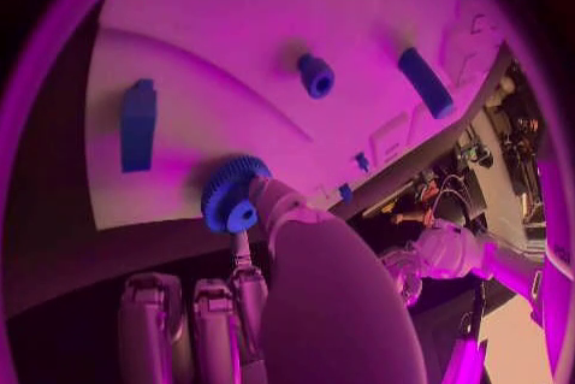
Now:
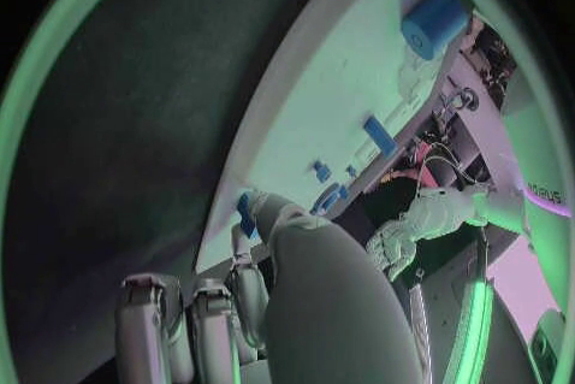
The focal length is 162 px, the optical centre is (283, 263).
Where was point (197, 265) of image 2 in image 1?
[97, 214]
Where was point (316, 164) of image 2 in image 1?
[307, 62]
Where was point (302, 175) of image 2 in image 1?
[274, 75]
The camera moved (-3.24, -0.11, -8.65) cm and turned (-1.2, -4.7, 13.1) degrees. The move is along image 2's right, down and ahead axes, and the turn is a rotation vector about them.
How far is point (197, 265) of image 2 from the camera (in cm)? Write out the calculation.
Match in image 1: (97, 214)
Lens distortion: too large to triangulate
Depth by eye: about 16.1 cm
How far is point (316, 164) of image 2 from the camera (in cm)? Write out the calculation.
Match in image 1: (307, 62)
Lens distortion: too large to triangulate
Depth by eye: about 13.5 cm
